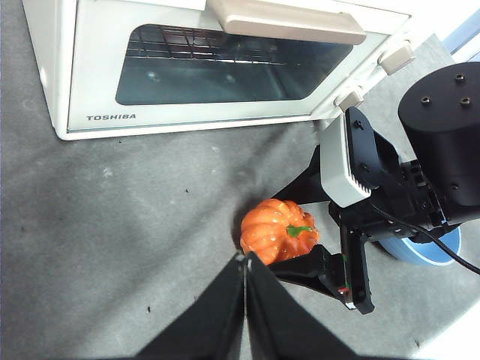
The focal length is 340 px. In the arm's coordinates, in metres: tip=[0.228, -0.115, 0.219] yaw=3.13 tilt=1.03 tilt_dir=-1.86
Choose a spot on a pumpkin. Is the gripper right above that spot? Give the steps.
Pumpkin: at (279, 232)
Spot straight below the gripper: (149, 340)
Error right in the image ≈ 0.099 m
Error up in the image ≈ 0.091 m
Image right, in the arm's axes = (cos(yaw), sin(yaw)) = (cos(3.13), sin(3.13)) = (-1.000, 0.012)
Image up, in the arm's axes = (-sin(yaw), cos(yaw)) = (-0.012, -1.000)
Move = error right · image right + error up · image up = 0.099 · (-1.000, 0.012) + 0.091 · (-0.012, -1.000) = (-0.100, -0.090) m
New position = tip + move = (0.228, -0.115) + (-0.100, -0.090) = (0.128, -0.205) m
Distance to move = √((-0.100)² + (-0.090)²) = 0.135 m
Lined up (within 0.02 m)? 0.135 ≥ 0.02, so no
